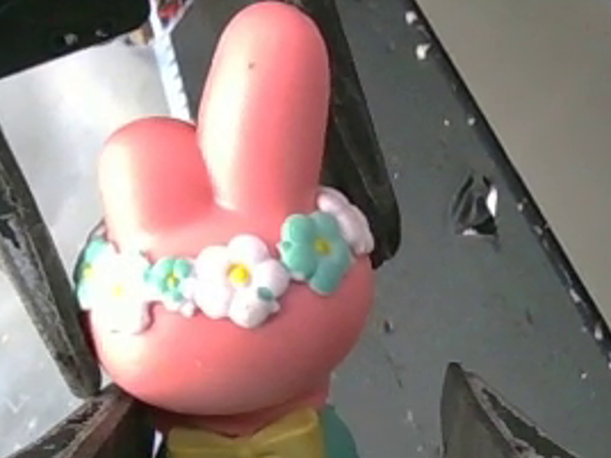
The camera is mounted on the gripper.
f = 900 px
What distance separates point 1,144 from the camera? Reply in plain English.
Depth: 124 mm.
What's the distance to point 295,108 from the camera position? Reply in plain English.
Depth: 118 mm.
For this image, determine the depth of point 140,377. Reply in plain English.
About 120 mm from the camera.
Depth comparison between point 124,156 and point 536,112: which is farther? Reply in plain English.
That would be point 536,112.
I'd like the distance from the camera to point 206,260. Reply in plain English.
I'd estimate 116 mm.
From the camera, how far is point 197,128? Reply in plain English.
About 123 mm from the camera.
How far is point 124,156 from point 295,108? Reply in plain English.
It's about 24 mm.
